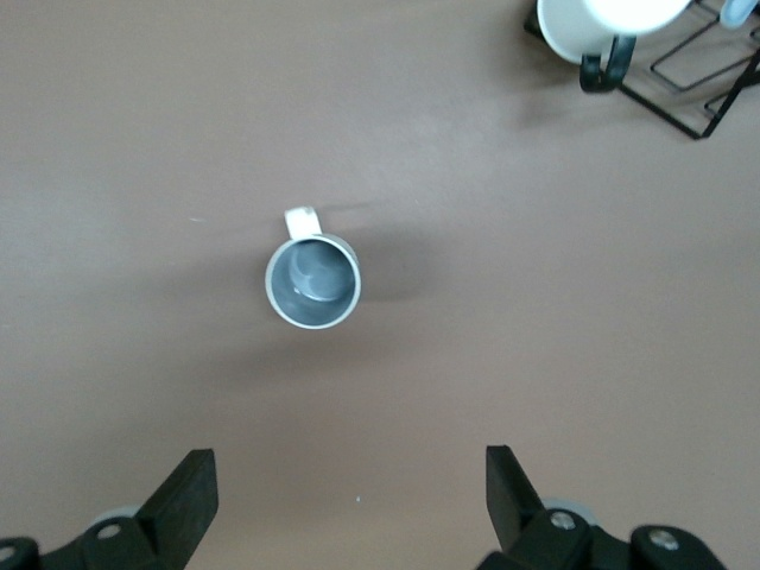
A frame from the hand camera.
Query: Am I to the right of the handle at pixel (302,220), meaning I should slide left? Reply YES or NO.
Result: YES.
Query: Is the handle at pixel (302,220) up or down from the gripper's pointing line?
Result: up
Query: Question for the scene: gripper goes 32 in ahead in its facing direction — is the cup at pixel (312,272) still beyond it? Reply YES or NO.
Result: NO.
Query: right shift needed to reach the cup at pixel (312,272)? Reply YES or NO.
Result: NO.
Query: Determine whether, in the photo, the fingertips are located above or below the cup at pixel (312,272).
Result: Below.
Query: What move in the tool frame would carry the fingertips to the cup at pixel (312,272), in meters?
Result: left 0.062, up 0.036, forward 0.342
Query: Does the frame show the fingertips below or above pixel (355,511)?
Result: Above.
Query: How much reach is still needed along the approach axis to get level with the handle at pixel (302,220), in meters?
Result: 0.293
